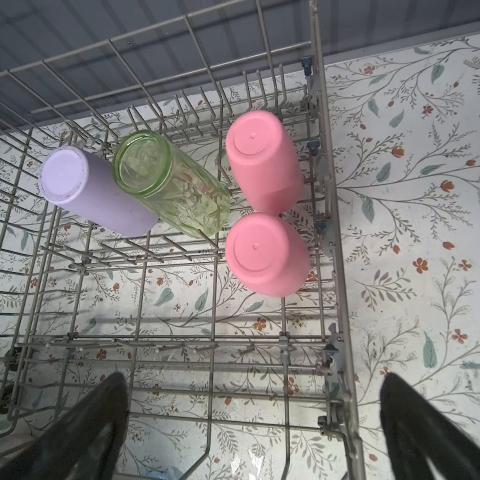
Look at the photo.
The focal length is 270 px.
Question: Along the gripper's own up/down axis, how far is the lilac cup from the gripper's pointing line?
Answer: 0.5 cm up.

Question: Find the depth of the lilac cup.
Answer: Around 27.5 cm.

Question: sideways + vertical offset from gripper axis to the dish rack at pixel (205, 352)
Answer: 6.2 cm left; 20.8 cm down.

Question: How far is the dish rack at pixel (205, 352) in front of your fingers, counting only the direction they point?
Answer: Around 19.4 cm.

